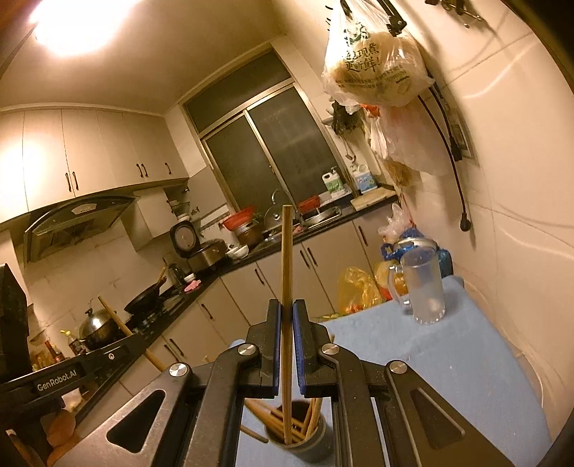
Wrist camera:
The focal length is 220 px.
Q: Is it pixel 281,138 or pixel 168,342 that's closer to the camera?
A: Pixel 168,342
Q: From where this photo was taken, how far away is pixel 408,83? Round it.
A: Approximately 0.3 metres
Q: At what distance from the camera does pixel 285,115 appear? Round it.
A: Approximately 1.8 metres
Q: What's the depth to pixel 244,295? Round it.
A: Approximately 1.7 metres
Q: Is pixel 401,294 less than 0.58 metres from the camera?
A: No
